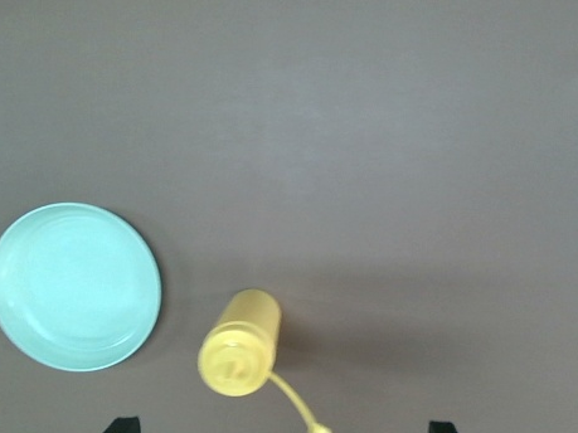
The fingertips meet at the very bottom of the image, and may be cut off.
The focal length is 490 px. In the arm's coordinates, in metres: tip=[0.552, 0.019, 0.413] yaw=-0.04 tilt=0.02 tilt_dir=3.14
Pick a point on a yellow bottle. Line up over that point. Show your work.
Yellow bottle: pixel (239, 343)
Going straight down, the gripper lands at: (314, 263)
Gap right in the image ≈ -0.061 m
Gap up in the image ≈ -0.044 m
Image right, in the arm's axes = (cos(yaw), sin(yaw)) = (cos(-0.04), sin(-0.04)) = (0.999, -0.040)
Image up, in the arm's axes = (-sin(yaw), cos(yaw)) = (0.040, 0.999)
Move = gap right × image right + gap up × image up = -0.061 × (0.999, -0.040) + (-0.044) × (0.040, 0.999) = (-0.063, -0.042) m
Target = tip + move = (0.552, 0.019) + (-0.063, -0.042) = (0.489, -0.023) m
Length of the move = √((-0.063)² + (-0.042)²) = 0.076 m
Lined up before the move (within 0.02 m)? 0.076 ≥ 0.02, so no
